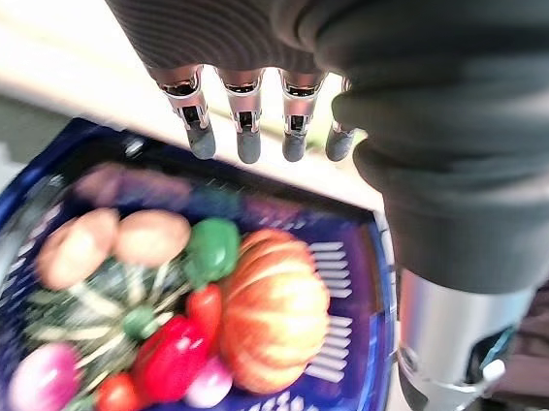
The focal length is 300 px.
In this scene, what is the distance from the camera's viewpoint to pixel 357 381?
0.410m

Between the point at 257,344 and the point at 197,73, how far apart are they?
0.342 metres

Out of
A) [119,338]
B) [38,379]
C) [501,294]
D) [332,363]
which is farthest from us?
[332,363]

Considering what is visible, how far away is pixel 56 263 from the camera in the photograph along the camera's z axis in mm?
302

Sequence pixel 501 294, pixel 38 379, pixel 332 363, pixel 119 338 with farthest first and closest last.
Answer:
pixel 332 363 > pixel 119 338 > pixel 38 379 > pixel 501 294

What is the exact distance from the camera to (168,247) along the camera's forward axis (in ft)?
1.226

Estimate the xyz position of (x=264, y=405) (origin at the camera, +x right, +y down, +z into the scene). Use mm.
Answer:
(-13, 251, 365)

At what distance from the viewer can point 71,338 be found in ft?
1.037

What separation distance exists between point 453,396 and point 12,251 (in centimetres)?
26.5

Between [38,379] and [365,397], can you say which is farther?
[365,397]

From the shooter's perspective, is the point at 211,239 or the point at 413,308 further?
the point at 211,239

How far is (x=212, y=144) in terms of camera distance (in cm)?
16.6

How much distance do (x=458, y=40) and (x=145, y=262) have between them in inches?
14.92

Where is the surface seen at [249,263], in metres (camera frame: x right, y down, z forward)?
(-0.035, 0.081, 0.417)

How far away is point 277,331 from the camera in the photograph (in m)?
0.374

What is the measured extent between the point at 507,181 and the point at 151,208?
37.4 cm

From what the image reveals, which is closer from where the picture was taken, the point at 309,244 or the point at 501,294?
the point at 501,294

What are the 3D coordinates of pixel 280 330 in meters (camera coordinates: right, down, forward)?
(0.008, 0.158, 0.375)

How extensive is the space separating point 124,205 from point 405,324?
352mm

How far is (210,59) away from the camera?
0.287 ft

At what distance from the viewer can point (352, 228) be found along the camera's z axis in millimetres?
464

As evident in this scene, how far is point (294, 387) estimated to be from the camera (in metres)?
0.409

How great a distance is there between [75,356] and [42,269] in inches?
3.85
